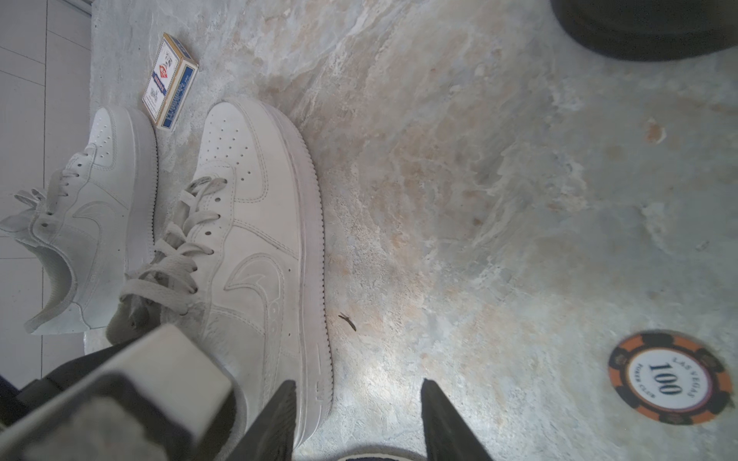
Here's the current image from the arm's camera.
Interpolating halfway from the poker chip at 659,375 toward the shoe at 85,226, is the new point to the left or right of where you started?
Left

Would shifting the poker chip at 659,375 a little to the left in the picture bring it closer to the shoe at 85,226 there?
Yes

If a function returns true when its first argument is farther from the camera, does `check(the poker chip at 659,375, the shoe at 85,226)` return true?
No

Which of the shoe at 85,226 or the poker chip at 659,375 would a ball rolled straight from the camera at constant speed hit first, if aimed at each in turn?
The poker chip

